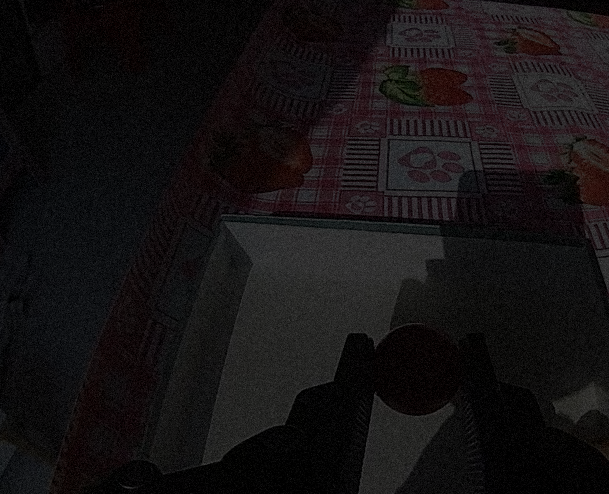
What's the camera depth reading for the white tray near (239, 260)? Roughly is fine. 28cm
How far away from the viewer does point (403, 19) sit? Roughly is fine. 53cm
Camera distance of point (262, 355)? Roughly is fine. 24cm
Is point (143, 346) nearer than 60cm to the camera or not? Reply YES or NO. YES
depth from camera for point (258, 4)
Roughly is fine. 214cm
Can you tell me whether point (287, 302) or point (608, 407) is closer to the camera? point (608, 407)
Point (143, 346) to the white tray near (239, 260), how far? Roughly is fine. 8cm
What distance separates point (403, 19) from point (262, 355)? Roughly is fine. 46cm
